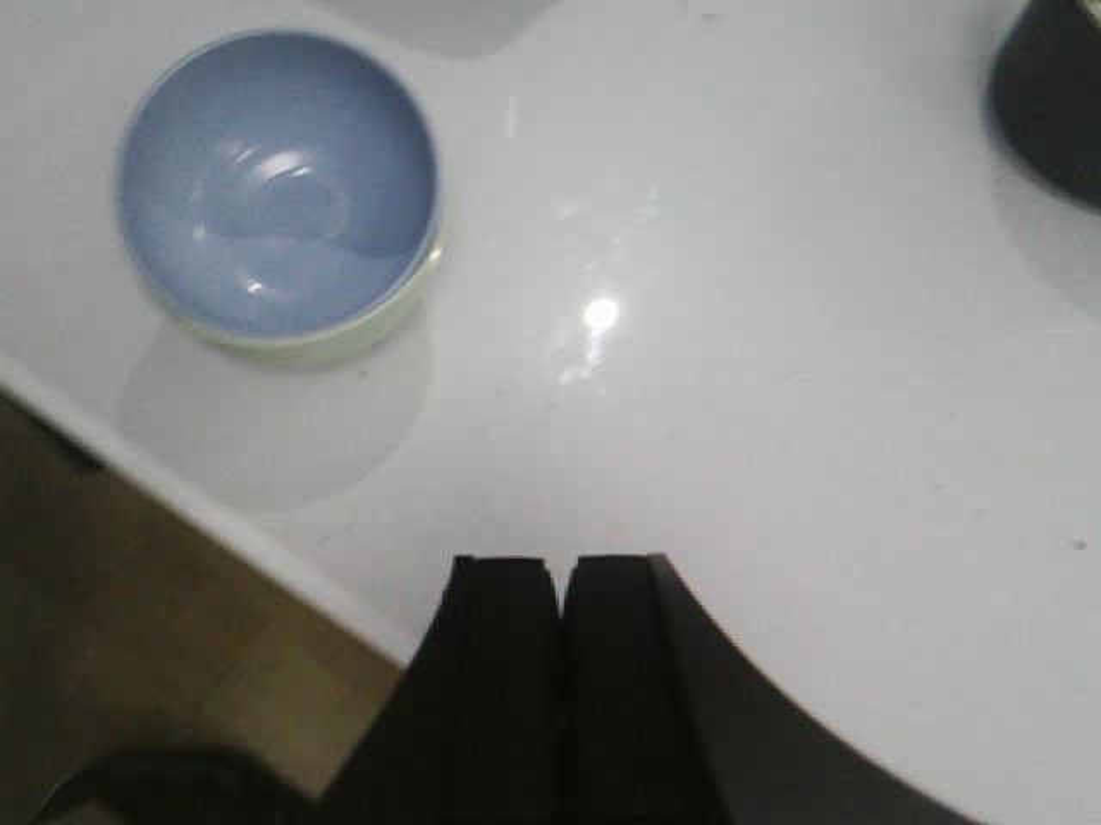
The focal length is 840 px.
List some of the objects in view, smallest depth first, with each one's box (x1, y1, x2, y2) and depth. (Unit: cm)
blue bowl: [117, 31, 439, 361], 42.3 cm
black container: [991, 0, 1101, 208], 43.8 cm

